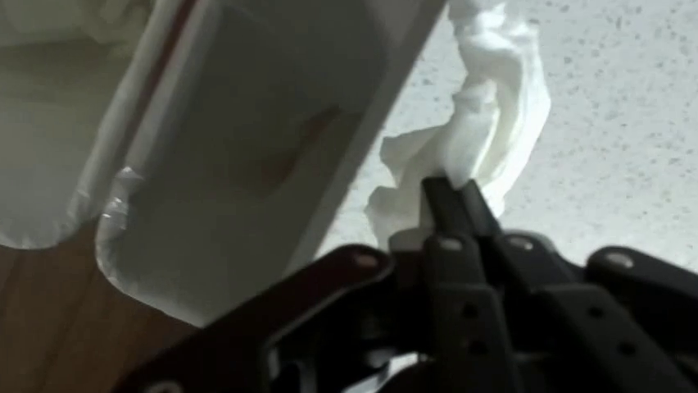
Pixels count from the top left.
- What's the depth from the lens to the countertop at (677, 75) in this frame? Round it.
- 27 cm
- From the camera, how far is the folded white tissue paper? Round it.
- 16 cm
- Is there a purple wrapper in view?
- No
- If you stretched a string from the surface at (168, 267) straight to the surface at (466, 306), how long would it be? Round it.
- 43 cm
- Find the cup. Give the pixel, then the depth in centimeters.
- I can't see the cup here.
